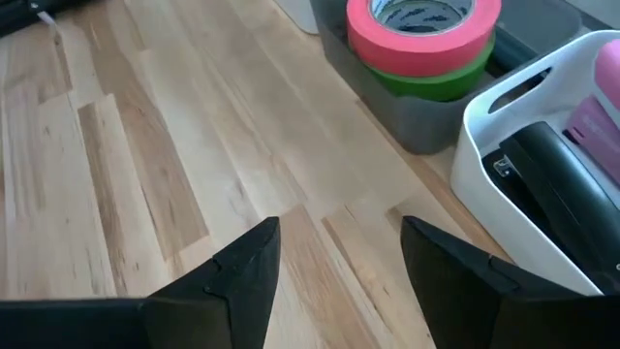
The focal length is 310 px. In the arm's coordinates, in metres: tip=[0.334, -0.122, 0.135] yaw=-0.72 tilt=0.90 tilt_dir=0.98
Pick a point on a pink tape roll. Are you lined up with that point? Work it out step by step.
Pink tape roll: at (417, 38)
Going straight down, the gripper lands at: (362, 297)
Offset right in the picture ≈ 0.056 m
Offset up in the picture ≈ 0.168 m
Picture right, in the arm's axes = (cos(yaw), sin(yaw)) = (cos(-0.72), sin(-0.72)) = (0.752, -0.659)
Picture up, in the arm's axes = (-sin(yaw), cos(yaw)) = (0.659, 0.752)
Move = offset right × picture right + offset up × picture up = 0.056 × (0.752, -0.659) + 0.168 × (0.659, 0.752) = (0.153, 0.089) m
New position = tip + move = (0.334, -0.122) + (0.153, 0.089) = (0.487, -0.033) m
Length of the move = √(0.153² + 0.089²) = 0.177 m
Lined up (within 0.02 m)? 0.177 ≥ 0.02, so no
